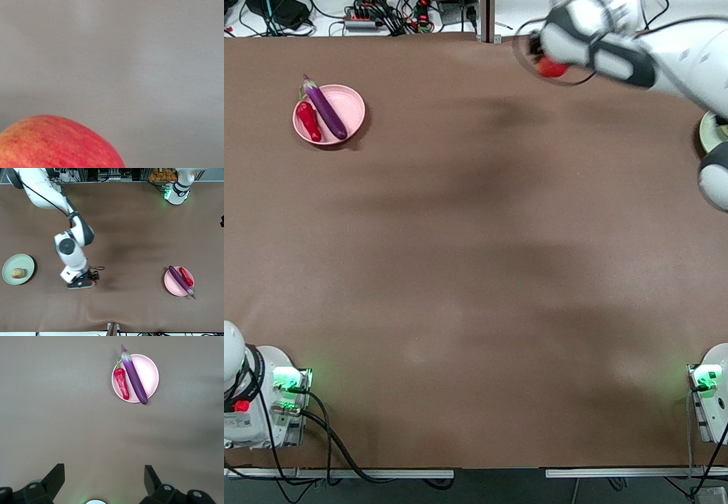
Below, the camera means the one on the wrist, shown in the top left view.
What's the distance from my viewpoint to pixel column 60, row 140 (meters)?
0.129 m
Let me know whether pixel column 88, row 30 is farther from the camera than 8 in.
yes
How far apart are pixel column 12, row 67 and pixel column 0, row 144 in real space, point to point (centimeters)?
21.9 cm
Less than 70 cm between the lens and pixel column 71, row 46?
yes
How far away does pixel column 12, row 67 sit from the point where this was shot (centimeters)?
33.2 cm
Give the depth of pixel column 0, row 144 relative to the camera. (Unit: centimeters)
12.8 cm
